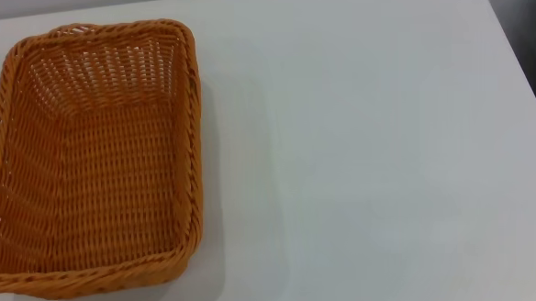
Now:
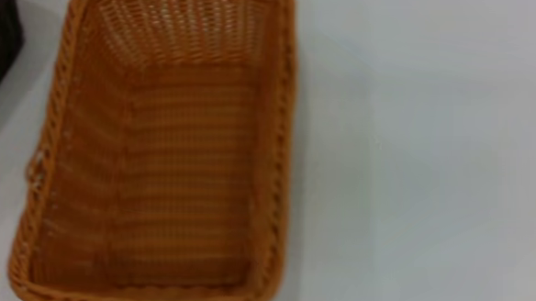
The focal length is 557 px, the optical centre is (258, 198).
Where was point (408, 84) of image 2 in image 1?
[295, 99]
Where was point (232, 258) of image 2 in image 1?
[163, 250]
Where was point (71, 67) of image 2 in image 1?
[8, 110]
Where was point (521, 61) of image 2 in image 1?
[379, 72]
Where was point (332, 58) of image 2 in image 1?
[232, 88]
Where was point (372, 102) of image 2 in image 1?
[267, 115]
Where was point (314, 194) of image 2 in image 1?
[228, 189]
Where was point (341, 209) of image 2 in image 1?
[253, 197]
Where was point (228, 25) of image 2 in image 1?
[141, 70]
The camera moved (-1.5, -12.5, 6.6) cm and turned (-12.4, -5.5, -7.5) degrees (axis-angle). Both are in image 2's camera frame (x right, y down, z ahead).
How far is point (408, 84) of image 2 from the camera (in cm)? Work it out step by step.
Same point in image 1: (295, 99)
Lens distortion: small
Corrected for the turn = (295, 99) rotated by (12.4, 5.5, 7.5) degrees = (375, -24)
Parallax in y = -24 − 84 = -108 px
Pixels from centre = -24 − 198 = -222 px
Depth = (focal length × move down − pixels from centre × move ahead) ÷ parallax = (557 × (-12.5) − (-222) × 6.6) ÷ (-108) = (-6962.5 − (-1465.2)) ÷ (-108) = -5497.3 ÷ (-108) = 50.9 cm
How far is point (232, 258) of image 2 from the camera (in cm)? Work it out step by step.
Same point in image 1: (163, 250)
Lens distortion: small
Corrected for the turn = (163, 250) rotated by (12.4, 5.5, 7.5) degrees = (219, 120)
Parallax in y = 120 − 258 = -138 px
Pixels from centre = 120 − 198 = -78 px
Depth = (focal length × move down − pixels from centre × move ahead) ÷ parallax = (557 × (-12.5) − (-78) × 6.6) ÷ (-138) = (-6962.5 − (-514.8)) ÷ (-138) = -6447.7 ÷ (-138) = 46.7 cm
